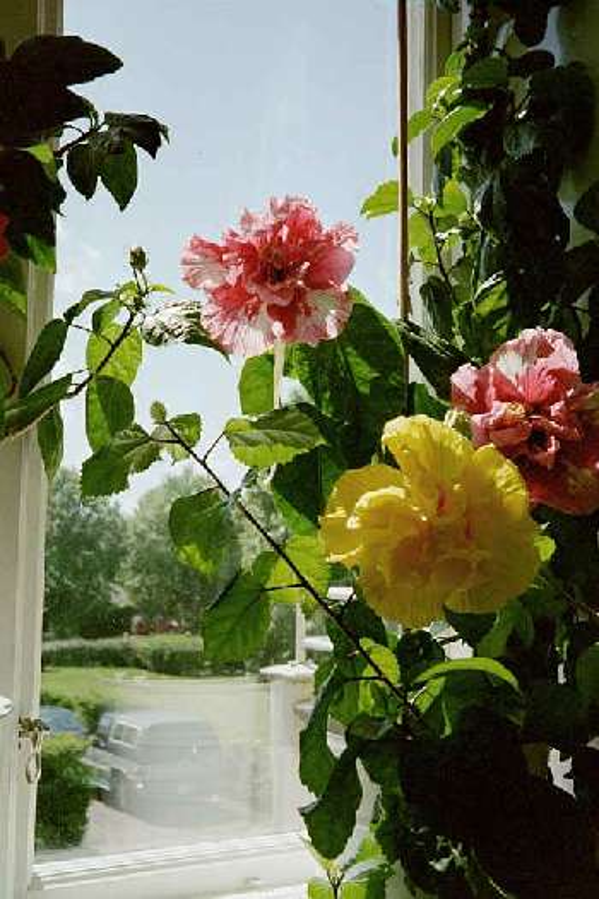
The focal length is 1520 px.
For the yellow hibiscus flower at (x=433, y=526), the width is 120 millimetres.
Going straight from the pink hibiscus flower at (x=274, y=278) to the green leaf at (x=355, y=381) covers 137 millimetres.
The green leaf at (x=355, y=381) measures 87 millimetres across.
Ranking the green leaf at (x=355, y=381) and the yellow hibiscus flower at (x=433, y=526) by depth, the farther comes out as the green leaf.
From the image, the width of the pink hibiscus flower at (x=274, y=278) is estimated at 102 millimetres.
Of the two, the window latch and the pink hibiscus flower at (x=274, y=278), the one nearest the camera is the pink hibiscus flower.
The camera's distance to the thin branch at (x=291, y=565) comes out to 1038 millimetres.
